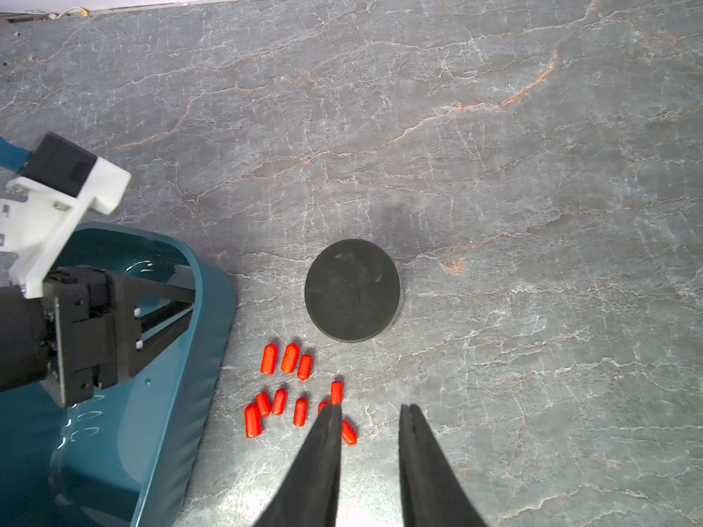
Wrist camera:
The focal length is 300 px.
[INFO] the surface at column 54, row 431/the surface at column 373, row 265 farther from lens: the surface at column 54, row 431
[INFO] the surface at column 588, row 459 distance from lens: 209 millimetres
[INFO] the surface at column 495, row 32/the surface at column 701, row 322 farther from lens: the surface at column 495, row 32
[INFO] the surface at column 215, row 426 depth: 270 millimetres
[INFO] the surface at column 677, row 69 depth (from camera): 247 millimetres
